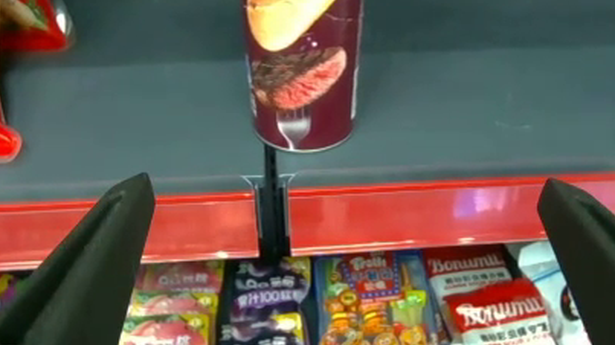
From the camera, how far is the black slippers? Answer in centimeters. not in frame
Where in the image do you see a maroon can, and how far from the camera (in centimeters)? x=301, y=32, 24.8 cm
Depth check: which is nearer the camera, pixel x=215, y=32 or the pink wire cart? not in view
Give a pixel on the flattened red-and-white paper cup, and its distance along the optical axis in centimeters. no flattened red-and-white paper cup visible
